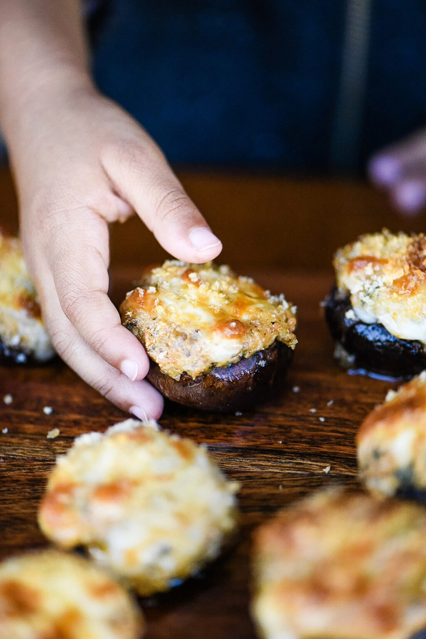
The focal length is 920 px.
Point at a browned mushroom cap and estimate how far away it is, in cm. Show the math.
Pixel: (228, 381)
Endpoints: (163, 393), (287, 368)
Size in the image = sqrt((287 - 163)^2 + (393 - 368)^2) = 126 px
Physical size: about 3.5 cm
Distance = focal length * physical size / size in the image = 920 * 3.5 / 126 = 25.6 cm
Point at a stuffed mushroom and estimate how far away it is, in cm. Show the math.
Pixel: (211, 334)
Endpoints: (127, 293), (285, 371)
Size in the image = sqrt((285 - 127)^2 + (371 - 293)^2) = 176 px
Physical size: about 4.8 cm
Distance = focal length * physical size / size in the image = 920 * 4.8 / 176 = 25.1 cm
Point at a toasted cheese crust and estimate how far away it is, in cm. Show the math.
Pixel: (140, 504)
Endpoints: (48, 481), (234, 529)
Size in the image = sqrt((234 - 48)^2 + (529 - 481)^2) = 192 px
Physical size: about 4.2 cm
Distance = focal length * physical size / size in the image = 920 * 4.2 / 192 = 20.1 cm
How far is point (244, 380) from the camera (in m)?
0.253
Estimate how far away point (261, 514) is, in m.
0.223
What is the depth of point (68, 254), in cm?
26.5
